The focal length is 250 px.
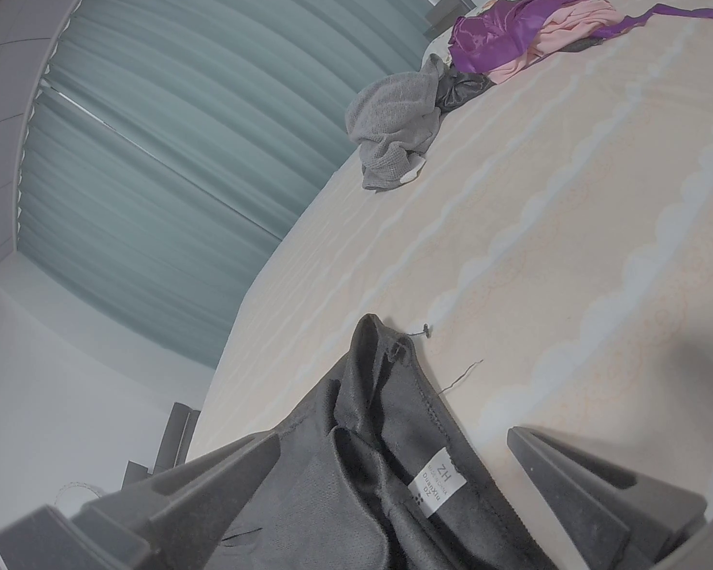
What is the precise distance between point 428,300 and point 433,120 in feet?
1.120

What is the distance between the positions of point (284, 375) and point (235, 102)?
1.578 metres

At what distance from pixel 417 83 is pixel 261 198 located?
139.3 cm

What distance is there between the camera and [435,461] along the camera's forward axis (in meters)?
0.090

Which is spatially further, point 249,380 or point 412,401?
point 249,380

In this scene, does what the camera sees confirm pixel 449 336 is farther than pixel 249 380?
No

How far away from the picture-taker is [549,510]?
49 mm

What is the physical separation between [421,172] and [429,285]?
0.633 feet

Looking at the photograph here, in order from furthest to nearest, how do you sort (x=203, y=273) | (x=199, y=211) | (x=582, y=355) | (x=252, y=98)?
(x=203, y=273) → (x=199, y=211) → (x=252, y=98) → (x=582, y=355)

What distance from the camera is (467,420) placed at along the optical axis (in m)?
0.095

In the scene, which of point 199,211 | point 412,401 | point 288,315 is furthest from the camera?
point 199,211

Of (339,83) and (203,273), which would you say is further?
(203,273)

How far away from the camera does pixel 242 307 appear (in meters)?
1.265

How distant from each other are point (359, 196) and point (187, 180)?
4.944 feet

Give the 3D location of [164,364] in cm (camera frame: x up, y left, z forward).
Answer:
(-69.3, 183.1, 199.0)

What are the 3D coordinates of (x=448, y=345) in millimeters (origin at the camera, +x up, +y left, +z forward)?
(-33, -50, 128)

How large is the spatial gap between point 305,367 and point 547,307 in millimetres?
233

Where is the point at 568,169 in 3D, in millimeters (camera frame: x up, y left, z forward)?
(77, -129, 117)

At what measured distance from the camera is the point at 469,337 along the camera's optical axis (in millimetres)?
120

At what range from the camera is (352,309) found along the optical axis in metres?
0.242

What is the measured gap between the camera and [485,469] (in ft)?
0.244

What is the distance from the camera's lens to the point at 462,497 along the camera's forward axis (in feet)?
0.234

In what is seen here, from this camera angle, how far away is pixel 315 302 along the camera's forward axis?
1.128 feet
